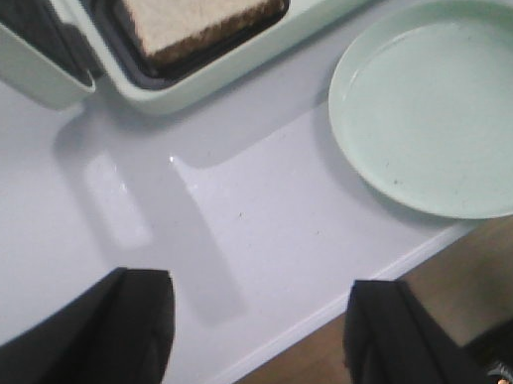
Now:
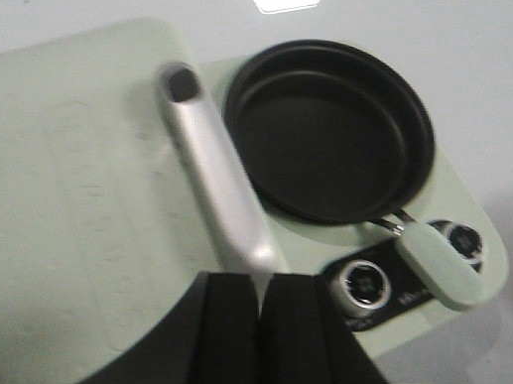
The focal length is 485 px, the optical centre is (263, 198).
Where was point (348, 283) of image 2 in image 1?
out of view
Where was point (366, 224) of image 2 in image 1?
out of view
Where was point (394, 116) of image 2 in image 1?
out of view
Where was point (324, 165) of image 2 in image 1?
out of view
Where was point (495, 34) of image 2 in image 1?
out of view
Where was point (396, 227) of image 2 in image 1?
out of view
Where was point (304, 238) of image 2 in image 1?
out of view
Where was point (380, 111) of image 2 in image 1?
out of view
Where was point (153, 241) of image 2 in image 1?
out of view
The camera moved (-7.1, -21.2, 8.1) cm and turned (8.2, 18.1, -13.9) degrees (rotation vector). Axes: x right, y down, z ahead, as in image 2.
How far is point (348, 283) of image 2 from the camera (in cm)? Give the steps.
Match in image 1: out of view, so can't triangulate
Estimated depth ≈ 30.7 cm
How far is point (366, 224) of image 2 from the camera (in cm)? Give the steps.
Match in image 1: out of view, so can't triangulate
Estimated depth ≈ 35.6 cm
